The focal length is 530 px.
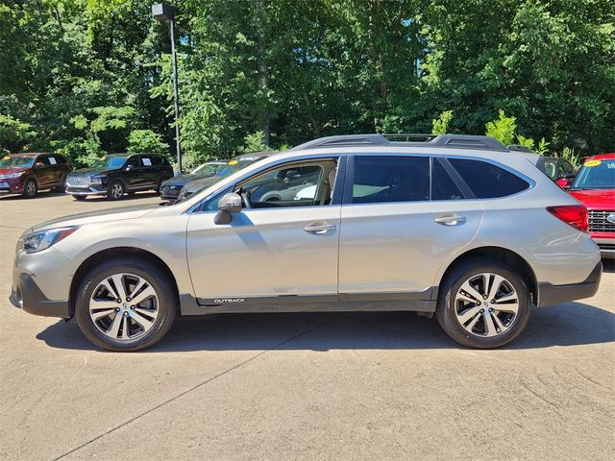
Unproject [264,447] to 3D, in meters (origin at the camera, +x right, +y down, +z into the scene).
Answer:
(-0.25, 1.26, 3.08)

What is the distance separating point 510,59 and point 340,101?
25.1 ft

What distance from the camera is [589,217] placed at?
745cm

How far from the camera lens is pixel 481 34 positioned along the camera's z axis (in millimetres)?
20688

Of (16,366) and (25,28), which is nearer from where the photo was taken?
(16,366)

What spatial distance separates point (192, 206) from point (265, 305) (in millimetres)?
1056

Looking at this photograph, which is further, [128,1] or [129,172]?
[128,1]

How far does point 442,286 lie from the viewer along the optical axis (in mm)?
4559

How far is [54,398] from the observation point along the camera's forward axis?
12.2 feet

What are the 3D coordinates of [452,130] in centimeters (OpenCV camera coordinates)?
(573, -398, 2092)

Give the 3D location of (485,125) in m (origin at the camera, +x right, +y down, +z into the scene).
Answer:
(6.74, -3.98, 19.95)

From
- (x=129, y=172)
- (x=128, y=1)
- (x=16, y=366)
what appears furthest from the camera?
(x=128, y=1)

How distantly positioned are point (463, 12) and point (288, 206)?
19.3m

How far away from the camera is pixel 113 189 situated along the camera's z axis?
19594 mm

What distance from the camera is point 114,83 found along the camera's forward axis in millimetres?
29594

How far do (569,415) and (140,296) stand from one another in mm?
3325

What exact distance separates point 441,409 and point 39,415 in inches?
104

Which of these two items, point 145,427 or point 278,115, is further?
point 278,115

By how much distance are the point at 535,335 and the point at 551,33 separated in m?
16.3

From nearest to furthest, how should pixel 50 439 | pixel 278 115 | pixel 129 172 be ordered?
pixel 50 439, pixel 129 172, pixel 278 115

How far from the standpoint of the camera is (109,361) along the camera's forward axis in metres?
4.34

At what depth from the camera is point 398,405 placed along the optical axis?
3.55 metres

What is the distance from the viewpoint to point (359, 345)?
4.69 m
